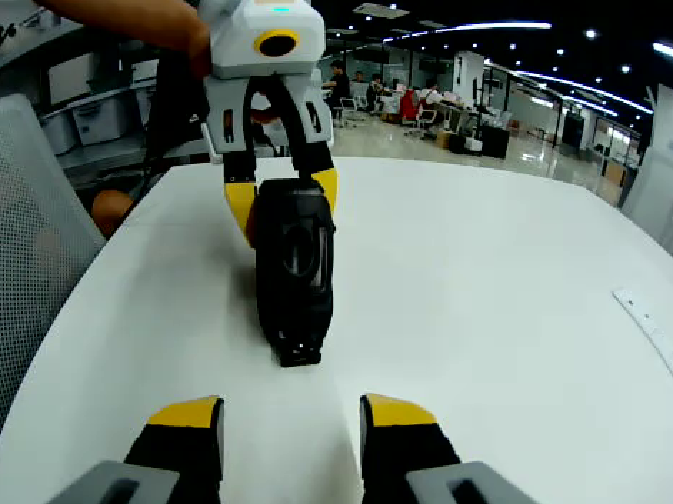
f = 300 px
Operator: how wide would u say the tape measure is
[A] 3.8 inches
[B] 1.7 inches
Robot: B
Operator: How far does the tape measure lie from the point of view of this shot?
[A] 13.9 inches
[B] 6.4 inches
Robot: B
